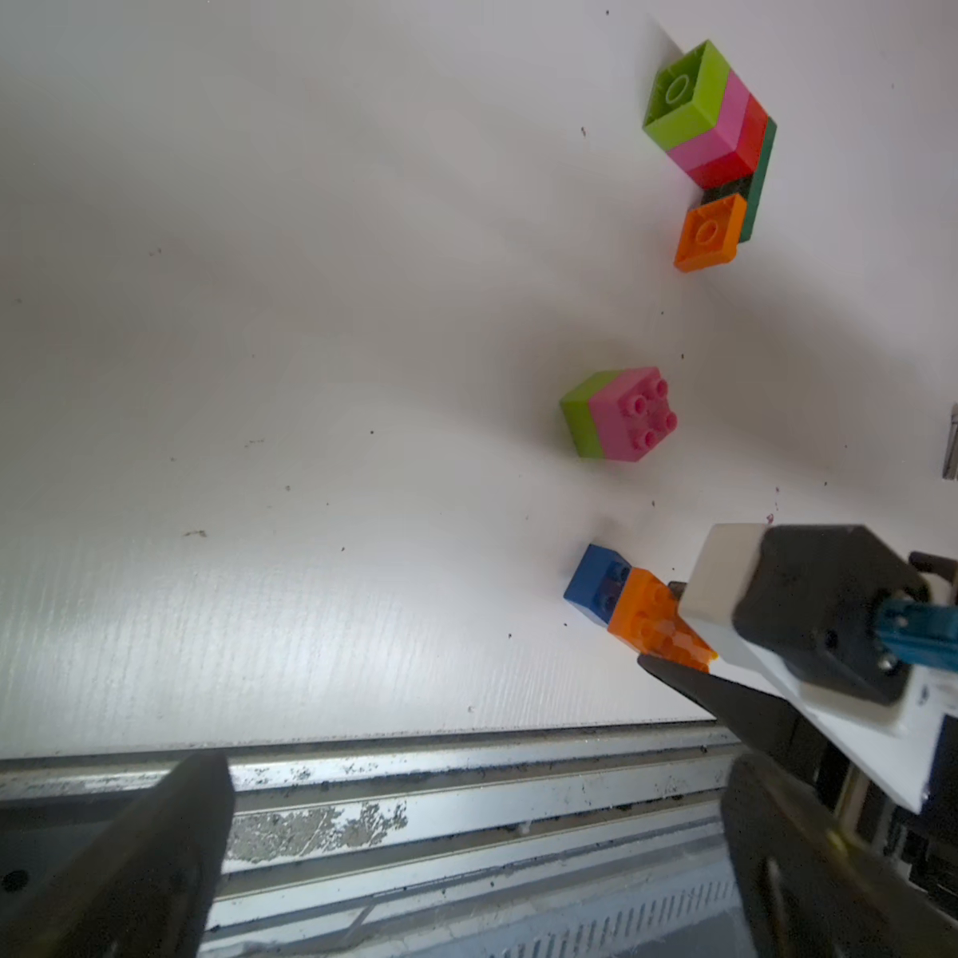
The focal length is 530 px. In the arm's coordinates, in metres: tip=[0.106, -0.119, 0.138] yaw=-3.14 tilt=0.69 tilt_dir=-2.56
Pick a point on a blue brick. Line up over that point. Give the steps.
Blue brick: at (600, 576)
Spot straight below the gripper: (279, 587)
Error right in the picture ≈ 0.151 m
Error up in the picture ≈ -0.016 m, ignoring height (the point only appears above the landing spot because of the viewpoint)
Picture right, in the arm's axes = (cos(yaw), sin(yaw)) = (cos(-3.14), sin(-3.14)) = (-1.000, -0.002)
Picture up, in the arm's axes = (-sin(yaw), cos(yaw)) = (0.002, -1.000)
Move = error right * picture right + error up * picture up = 0.151 * (-1.000, -0.002) + (-0.016) * (0.002, -1.000) = (-0.151, 0.016) m
New position = tip + move = (0.106, -0.119) + (-0.151, 0.016) = (-0.045, -0.103) m
Distance to move = sqrt((-0.151)^2 + 0.016^2) = 0.152 m
Lined up to begin with (within 0.02 m)? 0.152 >= 0.02, so no
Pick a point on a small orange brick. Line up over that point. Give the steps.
Small orange brick: at (712, 224)
Spot straight below the gripper: (279, 587)
Error right in the picture ≈ 0.226 m
Error up in the picture ≈ 0.157 m
Picture right, in the arm's axes = (cos(yaw), sin(yaw)) = (cos(-3.14), sin(-3.14)) = (-1.000, -0.002)
Picture up, in the arm's axes = (-sin(yaw), cos(yaw)) = (0.002, -1.000)
Move = error right * picture right + error up * picture up = 0.226 * (-1.000, -0.002) + 0.157 * (0.002, -1.000) = (-0.226, -0.157) m
New position = tip + move = (0.106, -0.119) + (-0.226, -0.157) = (-0.120, -0.276) m
Distance to move = sqrt((-0.226)^2 + (-0.157)^2) = 0.275 m
Lined up to begin with (within 0.02 m)? 0.275 >= 0.02, so no
